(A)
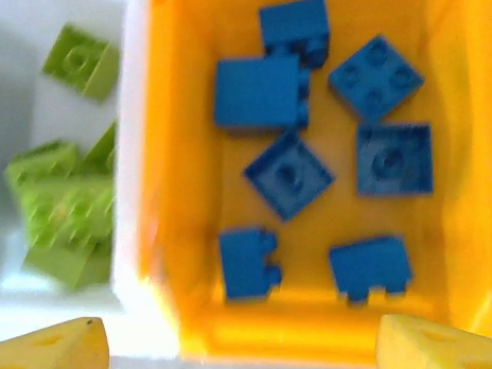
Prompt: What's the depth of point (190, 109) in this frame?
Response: 6.8 inches

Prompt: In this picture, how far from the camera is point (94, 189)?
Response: 7.5 inches

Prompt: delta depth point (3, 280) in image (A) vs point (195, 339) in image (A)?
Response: 2.1 inches

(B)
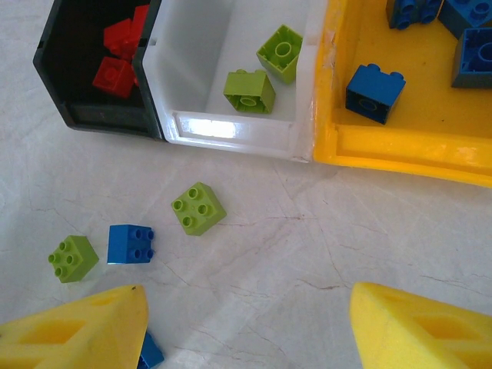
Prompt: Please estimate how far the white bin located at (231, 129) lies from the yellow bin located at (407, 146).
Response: 4.5 inches

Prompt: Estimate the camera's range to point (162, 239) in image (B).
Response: 10.5 inches

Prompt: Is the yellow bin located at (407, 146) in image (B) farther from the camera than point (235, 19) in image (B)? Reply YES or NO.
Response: NO

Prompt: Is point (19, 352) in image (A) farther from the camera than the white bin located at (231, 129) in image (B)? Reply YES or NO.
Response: NO

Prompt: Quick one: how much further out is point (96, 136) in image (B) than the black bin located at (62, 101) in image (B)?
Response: 1.7 inches

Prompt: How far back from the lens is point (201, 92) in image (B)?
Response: 10.5 inches

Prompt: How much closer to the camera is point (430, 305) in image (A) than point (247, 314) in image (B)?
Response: 1.8 inches

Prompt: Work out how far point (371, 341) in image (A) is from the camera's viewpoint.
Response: 6.4 inches

